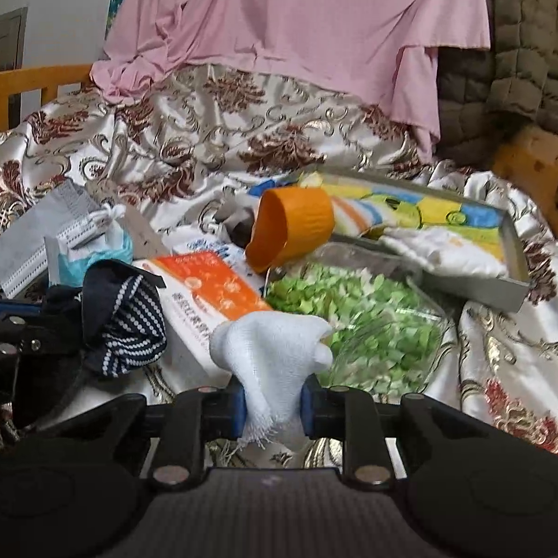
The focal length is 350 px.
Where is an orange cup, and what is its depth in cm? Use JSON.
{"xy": [295, 219], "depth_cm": 23.6}
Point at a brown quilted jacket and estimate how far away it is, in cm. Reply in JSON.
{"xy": [519, 85], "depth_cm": 50.4}
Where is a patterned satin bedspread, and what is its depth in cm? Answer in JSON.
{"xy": [550, 372], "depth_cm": 24.8}
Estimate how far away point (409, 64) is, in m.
0.697
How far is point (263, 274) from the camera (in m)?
0.303
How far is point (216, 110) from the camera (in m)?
0.661
